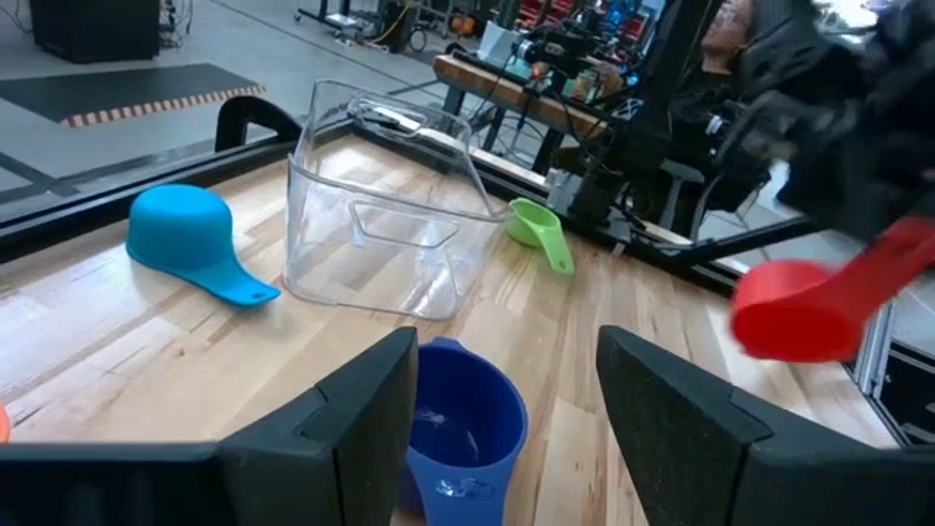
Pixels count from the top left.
From the tips of the fingers, how far forward along the approach axis is the blue cup at 469,421 in metres? Tell me briefly.
=> 0.136 meters more.
From the wrist cam's point of view, where is the blue cup at 469,421 relative to the gripper's aim, horizontally and vertically in metres? Answer in a sentence.
=> The move is 0.011 meters left and 0.127 meters down.
